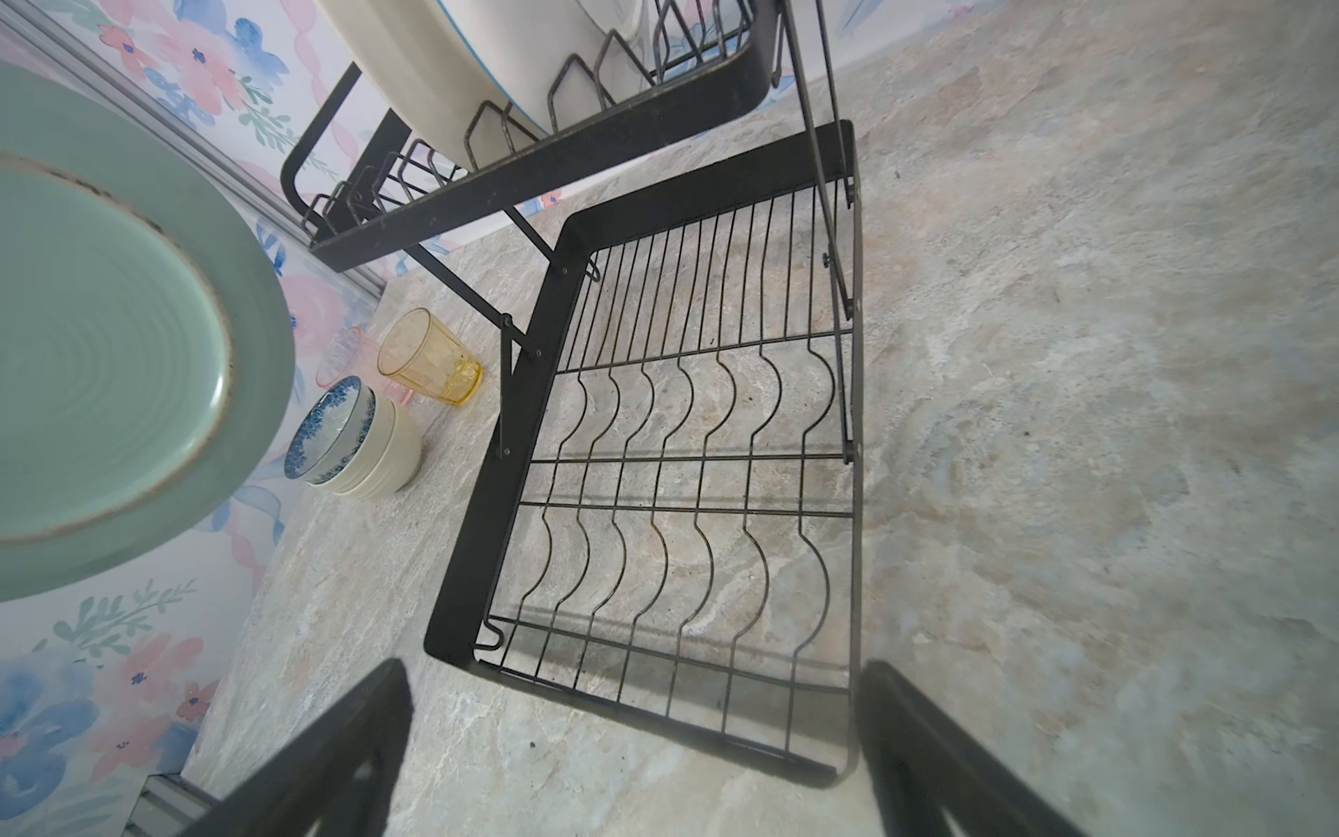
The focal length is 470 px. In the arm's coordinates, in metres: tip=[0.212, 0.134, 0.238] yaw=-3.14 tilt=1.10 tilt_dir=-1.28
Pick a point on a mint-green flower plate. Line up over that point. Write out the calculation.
Mint-green flower plate: pixel (146, 333)
Going straight down, the gripper lands at: (826, 713)
Gap right in the picture ≈ -0.190 m
Gap up in the picture ≈ 0.123 m
Picture right, in the arm's axes = (cos(yaw), sin(yaw)) = (cos(-3.14), sin(-3.14)) = (-1.000, -0.002)
Picture up, in the arm's axes = (-sin(yaw), cos(yaw)) = (0.002, -1.000)
Move = gap right * picture right + gap up * picture up = -0.190 * (-1.000, -0.002) + 0.123 * (0.002, -1.000) = (0.190, -0.123) m
New position = tip + move = (0.212, 0.134) + (0.190, -0.123) = (0.402, 0.011) m
Distance to move = sqrt(0.190^2 + (-0.123)^2) = 0.226 m
Lined up before the move (within 0.02 m)? 0.226 >= 0.02, so no
